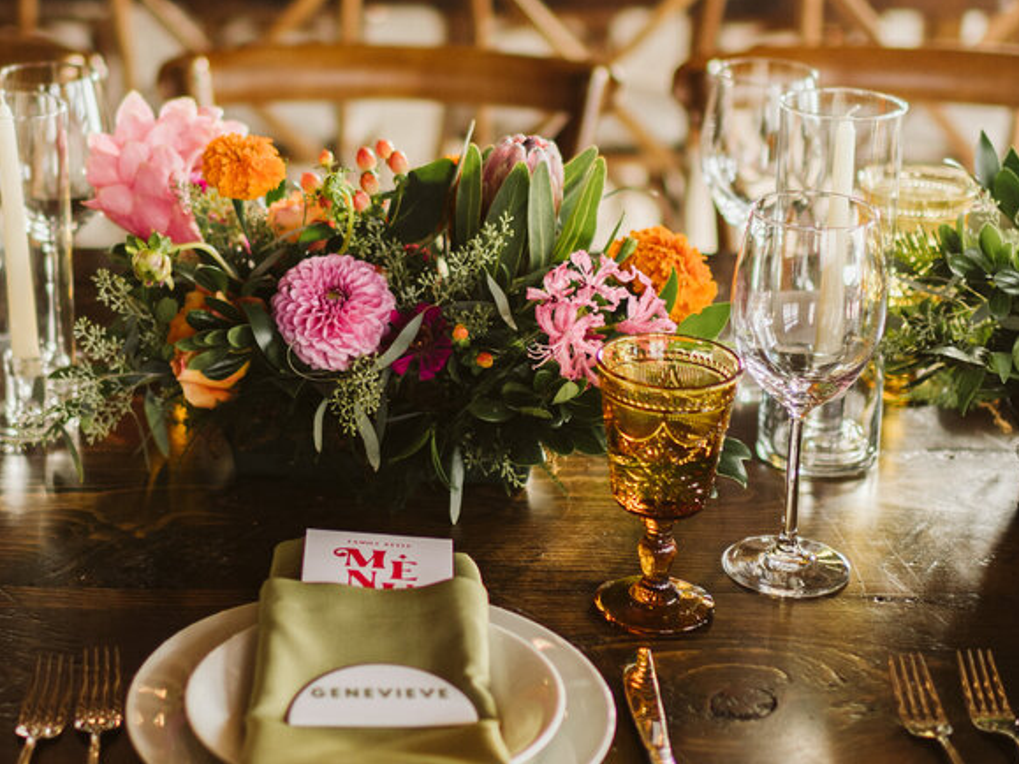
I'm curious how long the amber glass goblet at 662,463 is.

0.6ft.

